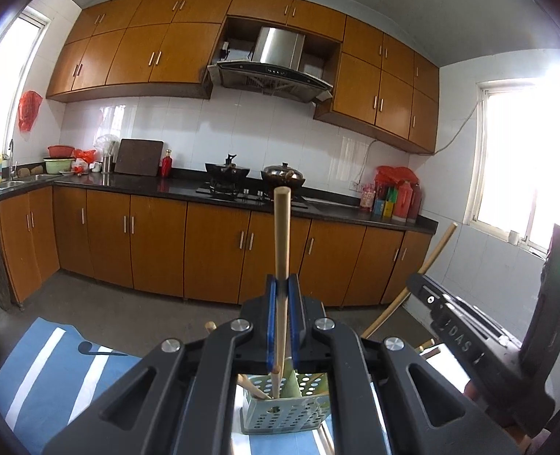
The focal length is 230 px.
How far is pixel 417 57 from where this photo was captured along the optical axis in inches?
54.05

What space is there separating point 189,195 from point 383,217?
1502mm

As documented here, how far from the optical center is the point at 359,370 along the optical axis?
54 mm

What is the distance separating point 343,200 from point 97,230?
6.670ft

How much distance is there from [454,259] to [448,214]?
0.39m

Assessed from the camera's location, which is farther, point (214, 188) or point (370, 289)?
point (370, 289)

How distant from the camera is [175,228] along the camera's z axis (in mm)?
1258

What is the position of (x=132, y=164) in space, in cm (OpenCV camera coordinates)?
(-122.1, -52.0, 151.0)

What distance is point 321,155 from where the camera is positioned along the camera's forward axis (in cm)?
187.8

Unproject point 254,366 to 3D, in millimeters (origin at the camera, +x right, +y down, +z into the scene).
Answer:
(-9, 46, 65)

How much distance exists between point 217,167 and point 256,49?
944mm

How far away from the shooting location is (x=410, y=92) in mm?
1468

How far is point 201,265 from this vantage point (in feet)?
4.46

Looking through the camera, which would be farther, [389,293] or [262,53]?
[389,293]

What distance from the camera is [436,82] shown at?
1473 millimetres

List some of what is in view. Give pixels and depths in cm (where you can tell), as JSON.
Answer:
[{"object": "lidded pot", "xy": [283, 174], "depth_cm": 148.8}, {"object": "blue-and-white striped cloth", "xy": [45, 375]}, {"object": "wok", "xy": [227, 170], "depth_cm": 135.2}, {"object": "wooden chopstick", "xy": [282, 237]}, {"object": "pale green perforated utensil holder", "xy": [283, 416], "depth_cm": 21.9}, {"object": "sink", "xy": [15, 183]}]

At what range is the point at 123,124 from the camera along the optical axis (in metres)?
1.47
